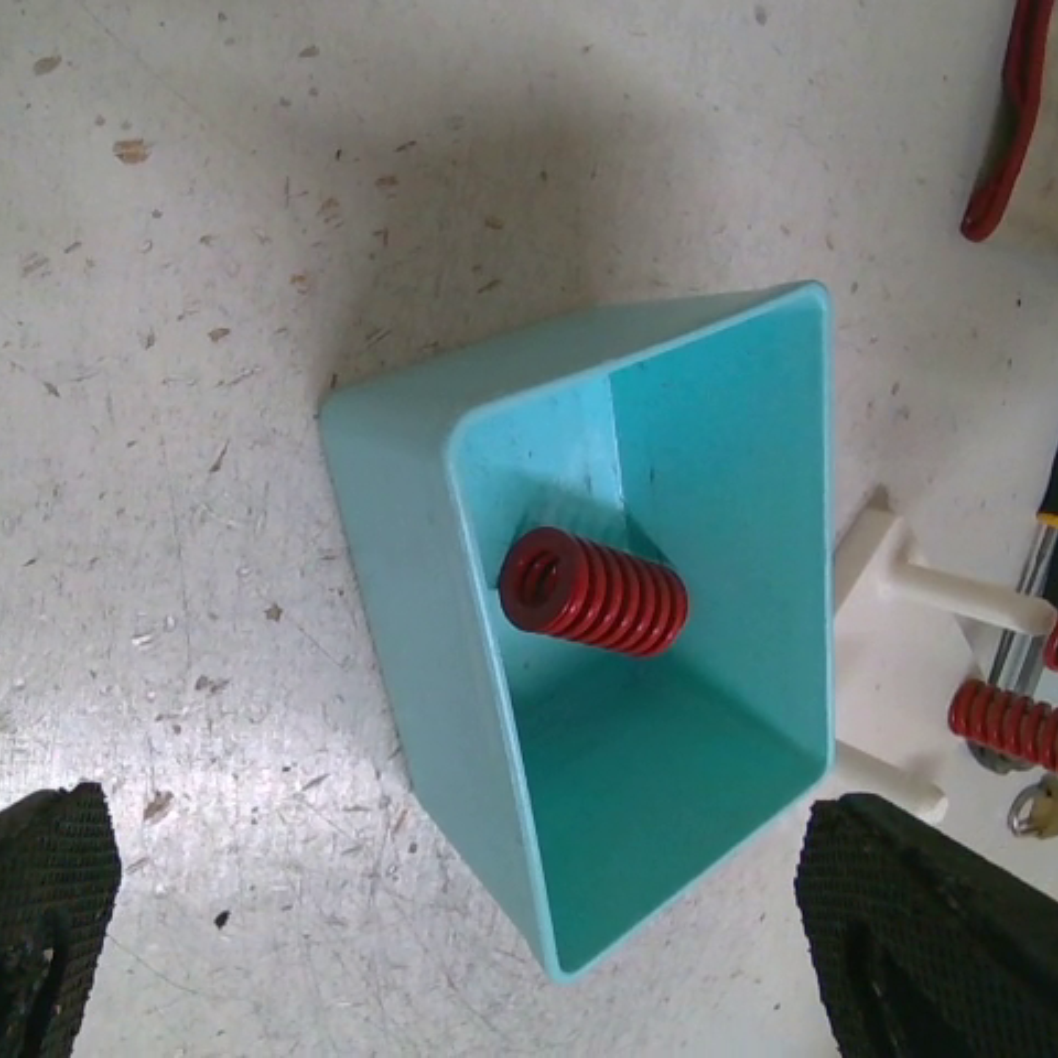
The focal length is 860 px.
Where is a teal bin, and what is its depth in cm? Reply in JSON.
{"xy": [404, 574], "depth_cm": 18.8}
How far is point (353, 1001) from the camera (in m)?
0.266
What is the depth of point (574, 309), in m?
0.247
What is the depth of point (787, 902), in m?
0.406
